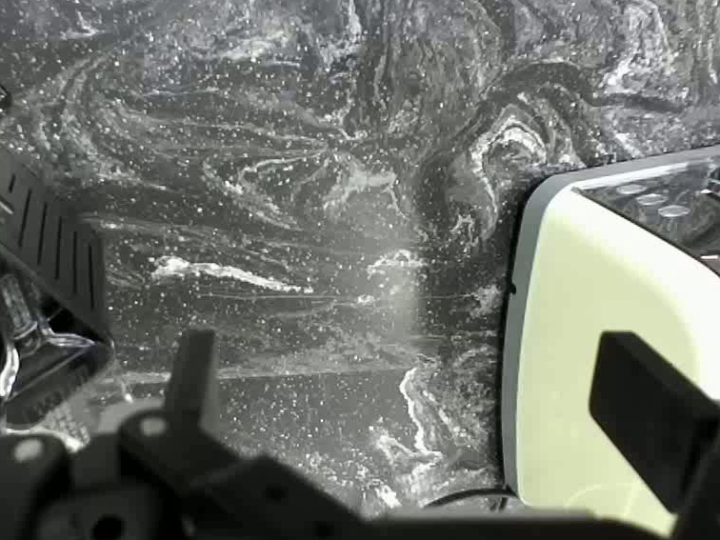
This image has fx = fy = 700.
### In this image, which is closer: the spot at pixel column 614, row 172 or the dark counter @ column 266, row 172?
dark counter @ column 266, row 172

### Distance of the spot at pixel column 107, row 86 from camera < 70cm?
yep

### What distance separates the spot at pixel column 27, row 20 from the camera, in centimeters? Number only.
32.1

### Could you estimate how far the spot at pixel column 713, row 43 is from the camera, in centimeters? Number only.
47.6

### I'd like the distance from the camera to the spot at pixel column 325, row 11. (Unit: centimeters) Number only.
37.4

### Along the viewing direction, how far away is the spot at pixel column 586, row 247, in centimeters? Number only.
41.6

